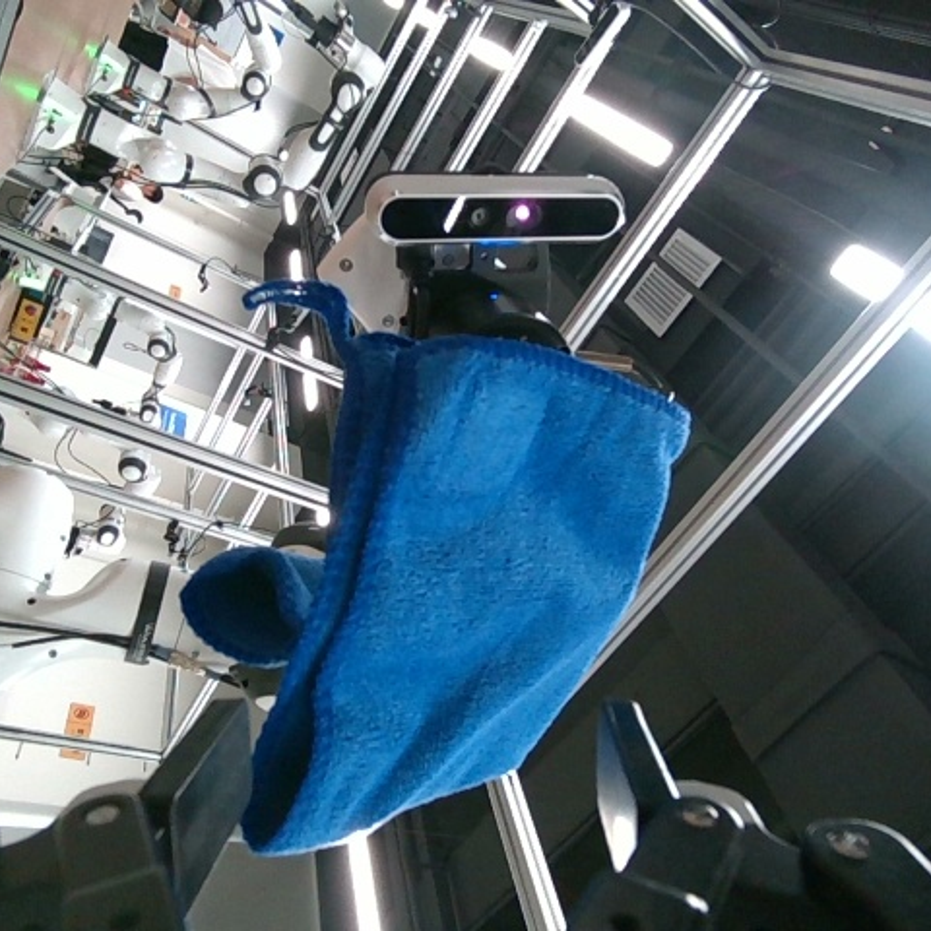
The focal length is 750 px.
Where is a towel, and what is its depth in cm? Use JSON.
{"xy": [466, 563], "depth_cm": 18.9}
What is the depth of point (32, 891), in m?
0.102
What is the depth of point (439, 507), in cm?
18.0
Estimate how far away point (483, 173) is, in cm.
34.8
